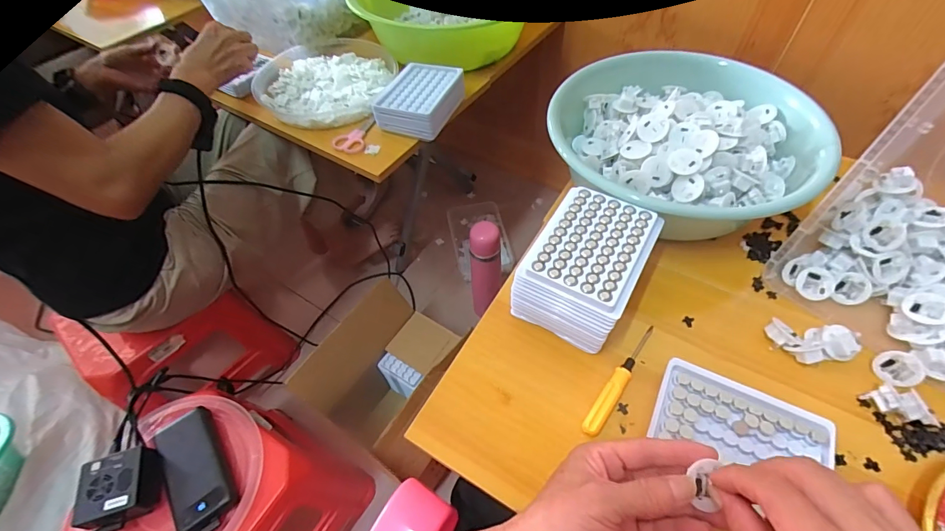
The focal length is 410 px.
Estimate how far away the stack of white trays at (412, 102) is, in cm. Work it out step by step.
Edges: (373, 100), (462, 100)
Real size across the view ≈ 13.9 cm
Size in pixels = 462 - 373 = 89 px
Depth = focal length * real size / size in pixels = 410 * 13.9 / 89 = 64.0 cm
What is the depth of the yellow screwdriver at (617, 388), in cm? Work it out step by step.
Edges: (653, 326), (586, 434)
Real size across the view ≈ 12.1 cm
Size in pixels = sqrt((653 - 586)^2 + (434 - 326)^2) = 127 px
Depth = focal length * real size / size in pixels = 410 * 12.1 / 127 = 39.1 cm
